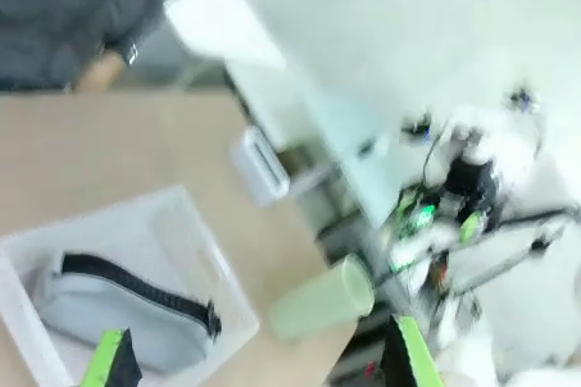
**Question:** Turn the picture a quarter turn clockwise: would the cup be below or above the grey pouch?
A. below B. above
**Answer:** A

**Question:** If a vertical line is drawn on the image halfway between the grey pouch and the cup, is the grey pouch to its right or left?
A. left B. right
**Answer:** A

